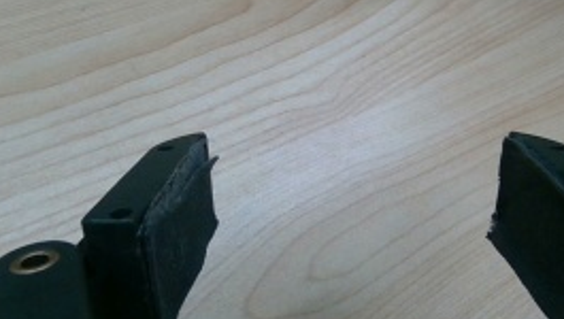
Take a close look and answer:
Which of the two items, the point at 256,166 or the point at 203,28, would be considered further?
the point at 203,28

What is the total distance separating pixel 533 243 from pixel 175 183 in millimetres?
70

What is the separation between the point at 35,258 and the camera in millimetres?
75

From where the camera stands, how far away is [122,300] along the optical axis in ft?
0.25

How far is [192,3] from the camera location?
21.0cm

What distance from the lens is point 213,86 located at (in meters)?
0.18

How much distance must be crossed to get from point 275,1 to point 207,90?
62mm

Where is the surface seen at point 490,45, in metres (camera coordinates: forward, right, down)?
(0.206, 0.096, -0.052)

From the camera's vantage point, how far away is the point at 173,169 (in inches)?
3.51

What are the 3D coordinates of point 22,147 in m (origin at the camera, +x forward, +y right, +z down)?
(0.161, -0.085, -0.004)

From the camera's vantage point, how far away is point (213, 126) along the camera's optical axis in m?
0.17

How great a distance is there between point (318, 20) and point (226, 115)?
0.224 ft

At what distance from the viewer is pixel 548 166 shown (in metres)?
0.08

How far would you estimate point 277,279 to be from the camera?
0.14m

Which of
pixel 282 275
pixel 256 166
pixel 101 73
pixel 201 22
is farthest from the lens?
pixel 201 22

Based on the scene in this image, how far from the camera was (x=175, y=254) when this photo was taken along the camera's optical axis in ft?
0.28

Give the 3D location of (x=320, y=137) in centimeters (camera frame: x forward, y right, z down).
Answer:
(17.0, 1.4, -0.8)

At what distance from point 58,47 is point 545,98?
0.654 feet

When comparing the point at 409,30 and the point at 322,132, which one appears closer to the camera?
the point at 322,132

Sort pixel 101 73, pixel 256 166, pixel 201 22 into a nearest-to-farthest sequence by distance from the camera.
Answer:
pixel 256 166, pixel 101 73, pixel 201 22

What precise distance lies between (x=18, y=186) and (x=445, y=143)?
14.7 centimetres

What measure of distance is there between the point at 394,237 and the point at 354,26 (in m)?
0.10

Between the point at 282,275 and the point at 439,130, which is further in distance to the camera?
the point at 439,130
